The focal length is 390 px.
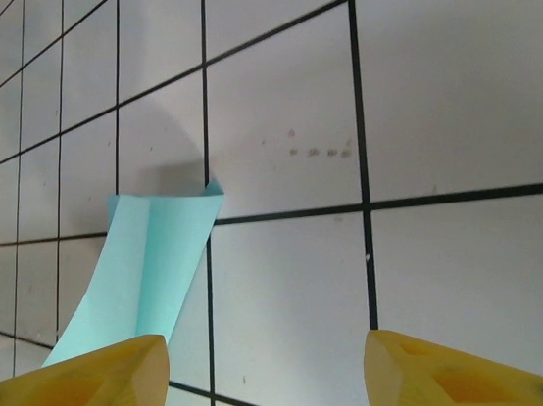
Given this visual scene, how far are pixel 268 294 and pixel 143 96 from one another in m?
0.177

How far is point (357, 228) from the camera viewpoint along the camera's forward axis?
0.573ft

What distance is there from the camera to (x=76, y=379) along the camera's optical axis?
70 millimetres

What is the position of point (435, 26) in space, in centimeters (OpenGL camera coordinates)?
(6.7, 7.2, -16.1)

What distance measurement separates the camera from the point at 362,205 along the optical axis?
17.4 centimetres

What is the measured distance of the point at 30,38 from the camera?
42.1cm

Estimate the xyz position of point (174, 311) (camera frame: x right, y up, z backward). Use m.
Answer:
(-0.062, -0.069, -0.243)

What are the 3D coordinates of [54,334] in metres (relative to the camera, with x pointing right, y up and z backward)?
(-0.199, -0.120, -0.342)

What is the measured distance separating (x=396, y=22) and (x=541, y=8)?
2.03 inches

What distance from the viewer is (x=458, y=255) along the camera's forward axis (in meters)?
0.149

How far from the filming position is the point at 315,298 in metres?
0.184

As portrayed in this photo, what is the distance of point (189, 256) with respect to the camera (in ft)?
0.782

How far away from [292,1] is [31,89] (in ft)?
1.121

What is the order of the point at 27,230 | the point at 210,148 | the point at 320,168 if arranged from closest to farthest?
the point at 320,168, the point at 210,148, the point at 27,230

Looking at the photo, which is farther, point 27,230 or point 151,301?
point 27,230

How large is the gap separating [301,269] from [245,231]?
0.041m

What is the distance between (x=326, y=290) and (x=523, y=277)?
7.8cm

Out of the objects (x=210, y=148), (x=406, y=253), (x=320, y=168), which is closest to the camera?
(x=406, y=253)

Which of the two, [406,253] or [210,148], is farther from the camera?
[210,148]

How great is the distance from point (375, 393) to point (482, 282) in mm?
81

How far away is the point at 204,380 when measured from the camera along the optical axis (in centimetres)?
22.4

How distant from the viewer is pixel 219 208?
22.7cm

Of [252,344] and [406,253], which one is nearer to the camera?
[406,253]
